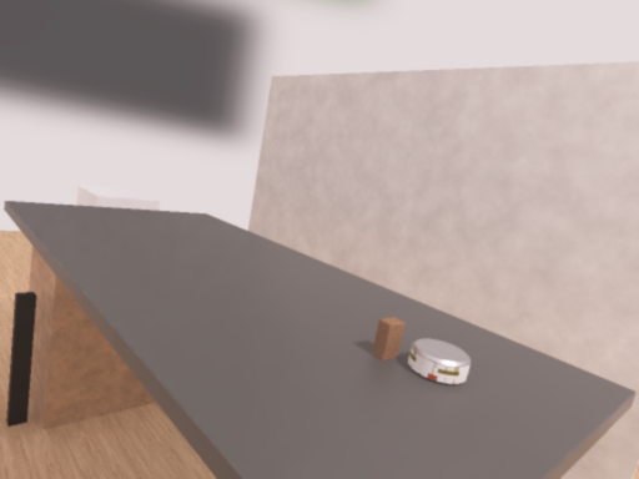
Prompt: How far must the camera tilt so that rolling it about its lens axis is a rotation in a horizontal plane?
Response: 81°

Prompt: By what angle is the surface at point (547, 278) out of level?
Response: 90°

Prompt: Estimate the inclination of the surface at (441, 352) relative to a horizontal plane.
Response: 1°

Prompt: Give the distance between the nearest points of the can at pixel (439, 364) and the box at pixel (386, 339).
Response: 18 millimeters

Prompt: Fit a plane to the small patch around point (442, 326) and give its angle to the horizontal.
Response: 0°

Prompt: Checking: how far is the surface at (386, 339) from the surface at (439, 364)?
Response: 84 millimeters

